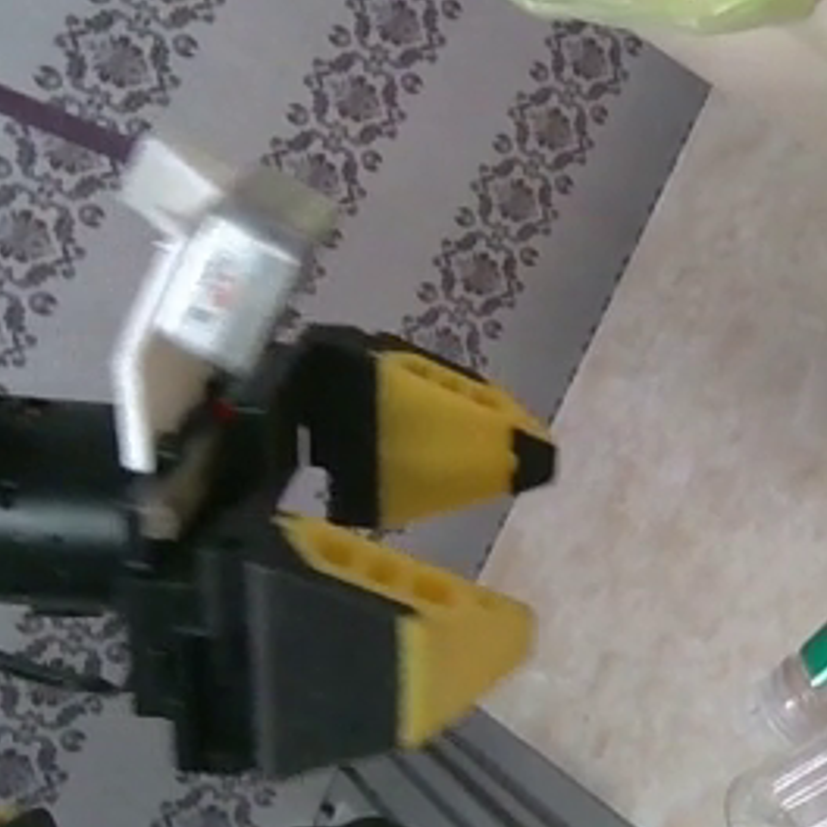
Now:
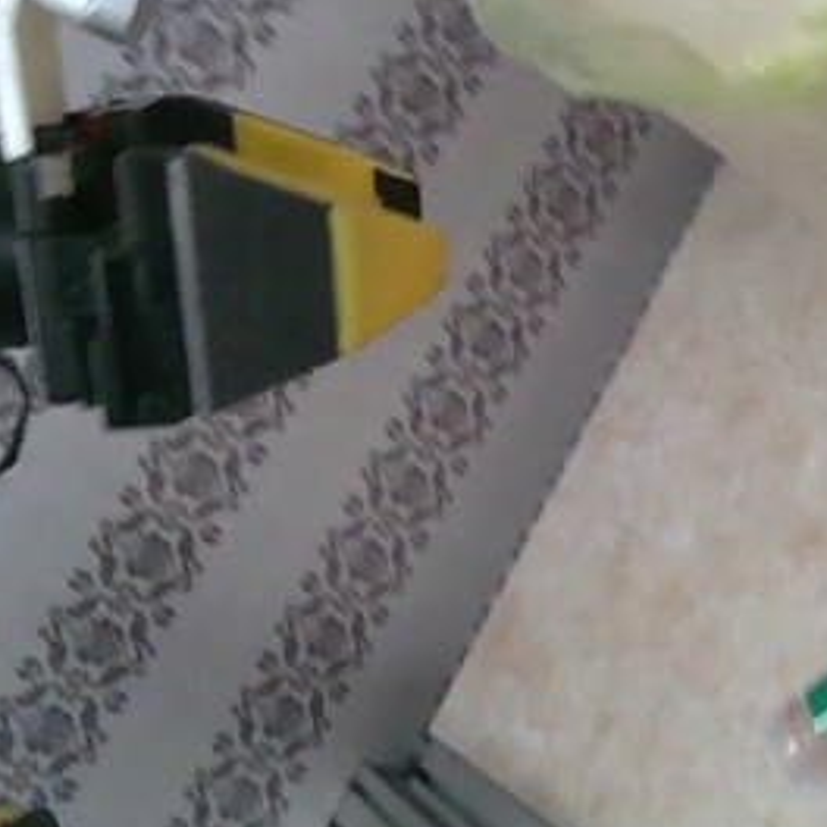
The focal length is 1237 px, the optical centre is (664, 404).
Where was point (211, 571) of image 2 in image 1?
hidden
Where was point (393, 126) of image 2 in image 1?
[372, 56]
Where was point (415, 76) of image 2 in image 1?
[392, 3]
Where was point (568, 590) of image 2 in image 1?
[566, 527]
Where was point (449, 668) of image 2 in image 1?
hidden
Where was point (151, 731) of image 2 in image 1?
hidden
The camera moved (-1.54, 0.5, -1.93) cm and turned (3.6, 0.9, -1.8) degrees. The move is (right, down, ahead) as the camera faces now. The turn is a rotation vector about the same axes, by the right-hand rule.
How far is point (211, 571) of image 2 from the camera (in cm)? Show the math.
Same point in image 1: hidden, so can't triangulate
Depth by eye: about 80.2 cm
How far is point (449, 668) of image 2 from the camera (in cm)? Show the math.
Same point in image 1: hidden, so can't triangulate
Depth by eye: about 89.9 cm
